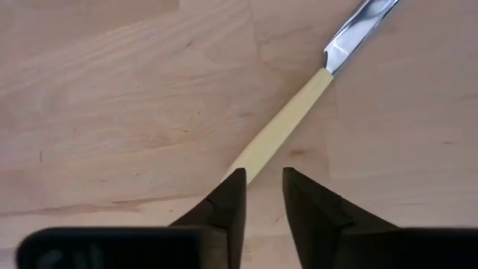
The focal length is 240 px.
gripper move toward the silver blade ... 61 millimetres to the right, 66 millimetres up, 68 millimetres forward
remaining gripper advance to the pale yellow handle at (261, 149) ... 66 millimetres
